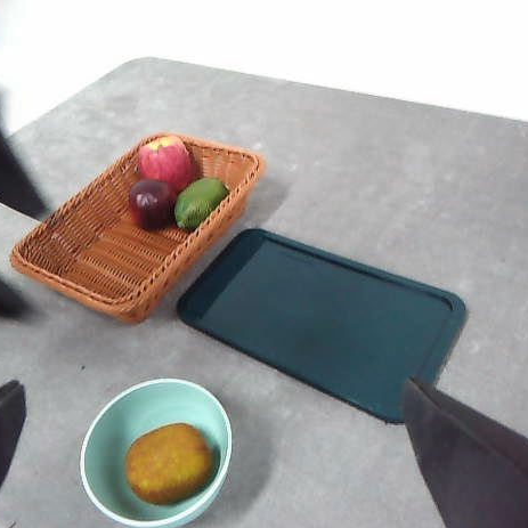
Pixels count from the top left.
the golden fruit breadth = 69 mm
